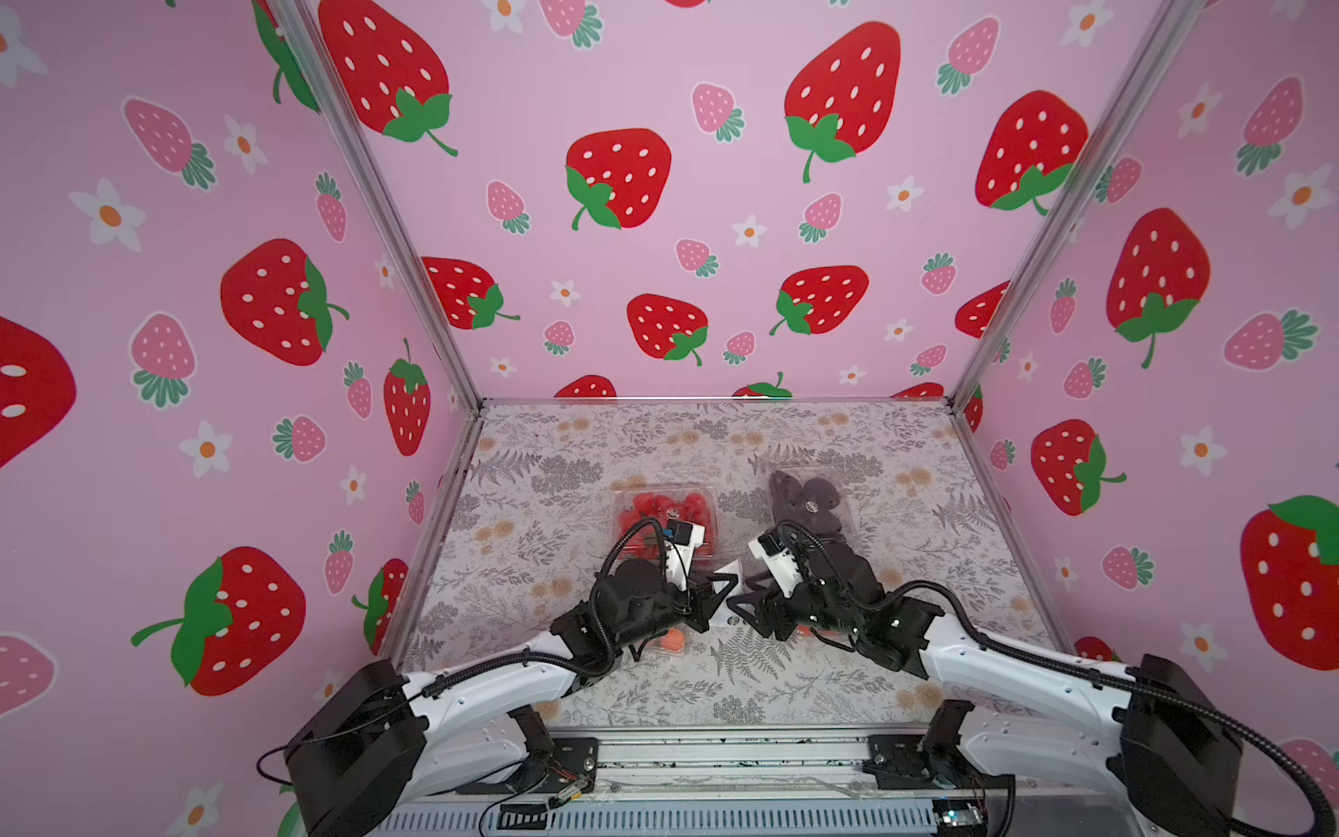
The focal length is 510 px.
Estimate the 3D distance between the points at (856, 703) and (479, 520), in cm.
77.3
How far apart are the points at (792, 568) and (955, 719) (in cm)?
28.3
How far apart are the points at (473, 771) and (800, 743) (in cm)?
47.6
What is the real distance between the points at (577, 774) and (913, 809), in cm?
48.5
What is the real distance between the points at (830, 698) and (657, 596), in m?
0.407
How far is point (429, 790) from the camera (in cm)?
52.3
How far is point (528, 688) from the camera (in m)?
0.532
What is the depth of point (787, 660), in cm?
85.5
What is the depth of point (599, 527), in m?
1.020
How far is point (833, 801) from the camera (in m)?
0.730
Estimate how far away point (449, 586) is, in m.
0.941
